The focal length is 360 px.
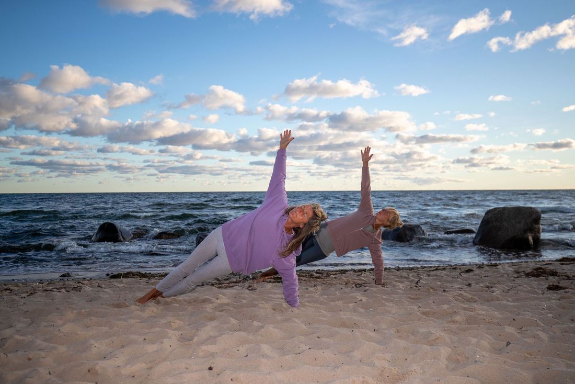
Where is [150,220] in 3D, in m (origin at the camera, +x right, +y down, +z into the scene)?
(-8.42, 1.75, 22.00)

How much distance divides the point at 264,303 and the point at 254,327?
0.99m

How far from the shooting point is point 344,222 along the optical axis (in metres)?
6.05

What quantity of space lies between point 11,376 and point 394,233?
13579 mm

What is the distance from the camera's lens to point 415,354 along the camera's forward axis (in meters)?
3.44

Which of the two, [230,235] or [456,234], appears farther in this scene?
[456,234]

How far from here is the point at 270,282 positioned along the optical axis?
6898mm

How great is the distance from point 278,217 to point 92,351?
2275mm

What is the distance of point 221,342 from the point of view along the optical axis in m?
3.60

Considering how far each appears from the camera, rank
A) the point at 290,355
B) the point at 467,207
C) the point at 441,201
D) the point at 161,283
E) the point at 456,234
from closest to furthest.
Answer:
1. the point at 290,355
2. the point at 161,283
3. the point at 456,234
4. the point at 467,207
5. the point at 441,201

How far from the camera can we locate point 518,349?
3607 millimetres

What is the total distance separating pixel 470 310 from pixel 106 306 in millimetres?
4941

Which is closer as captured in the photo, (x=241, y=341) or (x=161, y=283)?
(x=241, y=341)

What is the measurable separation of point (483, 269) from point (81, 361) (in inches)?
322

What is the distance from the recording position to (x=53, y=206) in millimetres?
33125

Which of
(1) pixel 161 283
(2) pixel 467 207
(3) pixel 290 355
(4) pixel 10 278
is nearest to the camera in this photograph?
(3) pixel 290 355

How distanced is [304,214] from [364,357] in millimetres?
1581

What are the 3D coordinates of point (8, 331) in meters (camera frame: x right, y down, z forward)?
(-2.95, 1.47, 3.78)

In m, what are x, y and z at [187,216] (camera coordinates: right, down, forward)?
(-6.60, 1.64, 23.53)

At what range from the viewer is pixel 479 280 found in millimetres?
7039

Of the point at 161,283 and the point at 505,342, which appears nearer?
the point at 505,342

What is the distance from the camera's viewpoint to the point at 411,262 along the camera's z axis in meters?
10.6

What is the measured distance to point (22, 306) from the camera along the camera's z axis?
4.80m
